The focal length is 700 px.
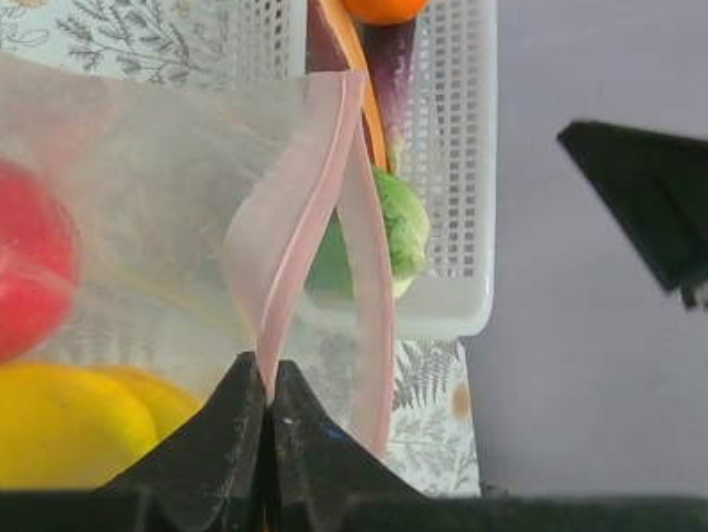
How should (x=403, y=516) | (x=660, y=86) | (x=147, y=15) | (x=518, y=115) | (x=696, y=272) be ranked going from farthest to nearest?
(x=518, y=115) → (x=660, y=86) → (x=147, y=15) → (x=696, y=272) → (x=403, y=516)

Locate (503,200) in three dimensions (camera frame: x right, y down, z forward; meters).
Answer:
(0.161, -0.070, 0.785)

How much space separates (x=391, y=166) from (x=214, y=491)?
1.856 ft

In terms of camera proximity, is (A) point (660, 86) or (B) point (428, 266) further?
(A) point (660, 86)

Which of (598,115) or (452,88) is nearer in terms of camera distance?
(452,88)

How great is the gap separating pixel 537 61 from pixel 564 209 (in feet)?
0.502

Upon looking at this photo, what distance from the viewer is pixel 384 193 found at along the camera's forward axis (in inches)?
19.69

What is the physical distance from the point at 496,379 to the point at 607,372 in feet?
0.404

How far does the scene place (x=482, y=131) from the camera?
2.044 ft

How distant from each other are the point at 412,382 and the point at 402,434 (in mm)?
53

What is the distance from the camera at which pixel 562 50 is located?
0.725m

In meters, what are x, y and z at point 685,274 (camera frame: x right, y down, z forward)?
(0.129, 0.003, 0.288)

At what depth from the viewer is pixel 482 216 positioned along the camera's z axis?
2.024 ft

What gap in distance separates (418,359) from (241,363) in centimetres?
59.2

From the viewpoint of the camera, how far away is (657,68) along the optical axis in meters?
0.683

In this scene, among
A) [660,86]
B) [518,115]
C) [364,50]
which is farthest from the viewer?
[518,115]

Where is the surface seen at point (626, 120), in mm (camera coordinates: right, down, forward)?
(259, -139, 705)

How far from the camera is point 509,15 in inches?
29.49

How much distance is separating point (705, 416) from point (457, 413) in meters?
0.238

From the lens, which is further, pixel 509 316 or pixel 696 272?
pixel 509 316

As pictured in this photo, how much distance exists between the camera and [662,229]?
295mm

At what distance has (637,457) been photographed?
0.757m

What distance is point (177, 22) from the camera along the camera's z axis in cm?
47.5
